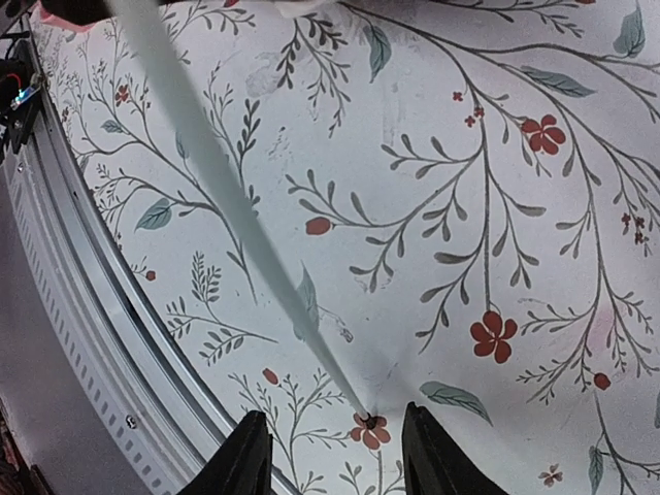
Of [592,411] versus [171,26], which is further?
[171,26]

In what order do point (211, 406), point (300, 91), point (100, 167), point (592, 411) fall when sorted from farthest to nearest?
1. point (100, 167)
2. point (211, 406)
3. point (300, 91)
4. point (592, 411)

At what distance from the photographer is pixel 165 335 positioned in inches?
6.79

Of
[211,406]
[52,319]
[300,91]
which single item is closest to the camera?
[300,91]

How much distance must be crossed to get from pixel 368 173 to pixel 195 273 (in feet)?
0.31

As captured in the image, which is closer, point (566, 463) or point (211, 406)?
point (566, 463)

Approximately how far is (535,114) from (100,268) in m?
0.25

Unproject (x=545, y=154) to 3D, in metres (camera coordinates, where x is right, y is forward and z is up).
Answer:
(0.074, 0.104, 0.032)

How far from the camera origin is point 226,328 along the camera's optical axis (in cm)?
15.6

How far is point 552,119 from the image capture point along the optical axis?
0.334 feet

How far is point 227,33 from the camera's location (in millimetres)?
153

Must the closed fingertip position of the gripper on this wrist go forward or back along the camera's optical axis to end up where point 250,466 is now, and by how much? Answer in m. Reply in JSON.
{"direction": "back", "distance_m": 0.025}

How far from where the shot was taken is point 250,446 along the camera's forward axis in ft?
0.23

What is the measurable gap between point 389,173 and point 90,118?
221 mm

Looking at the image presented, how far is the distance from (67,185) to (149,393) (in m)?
0.17

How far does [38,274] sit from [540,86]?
0.38 metres

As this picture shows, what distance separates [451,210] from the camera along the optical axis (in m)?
0.12

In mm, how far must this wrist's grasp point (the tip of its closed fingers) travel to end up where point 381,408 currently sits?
42

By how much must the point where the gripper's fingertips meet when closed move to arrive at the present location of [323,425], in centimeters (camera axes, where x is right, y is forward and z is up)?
(-0.5, 4.5, -2.5)

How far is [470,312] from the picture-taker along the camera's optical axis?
0.380 ft

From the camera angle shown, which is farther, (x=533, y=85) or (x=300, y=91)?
(x=300, y=91)

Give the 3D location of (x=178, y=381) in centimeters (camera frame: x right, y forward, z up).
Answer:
(-8.4, 17.1, -7.4)

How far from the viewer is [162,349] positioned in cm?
17.4

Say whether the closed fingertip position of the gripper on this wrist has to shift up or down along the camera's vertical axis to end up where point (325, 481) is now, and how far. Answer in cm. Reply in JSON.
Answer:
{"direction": "down", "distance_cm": 5.8}

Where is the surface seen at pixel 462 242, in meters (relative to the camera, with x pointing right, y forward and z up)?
(0.045, 0.116, 0.001)

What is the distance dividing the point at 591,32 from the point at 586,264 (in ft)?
0.29

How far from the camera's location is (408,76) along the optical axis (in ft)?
0.40
